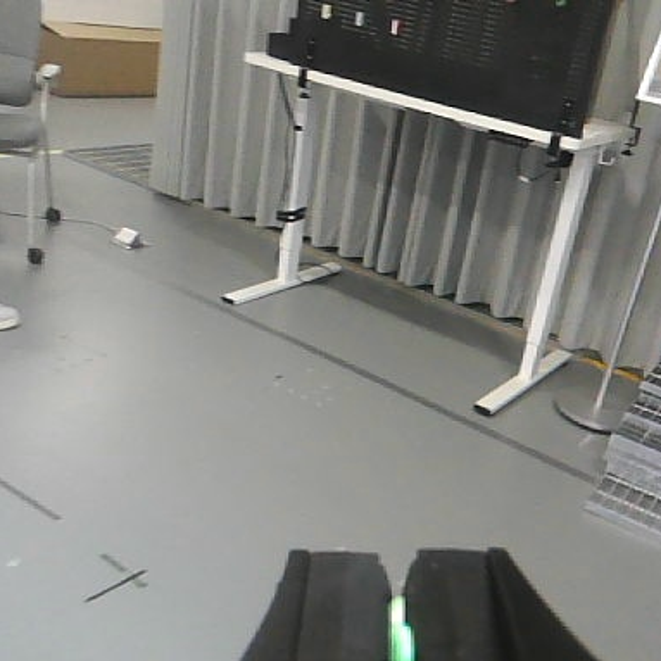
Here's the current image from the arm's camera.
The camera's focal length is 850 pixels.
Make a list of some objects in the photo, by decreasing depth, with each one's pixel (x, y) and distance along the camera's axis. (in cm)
white power strip: [130, 239]; 336.9 cm
white standing desk: [539, 361]; 276.6 cm

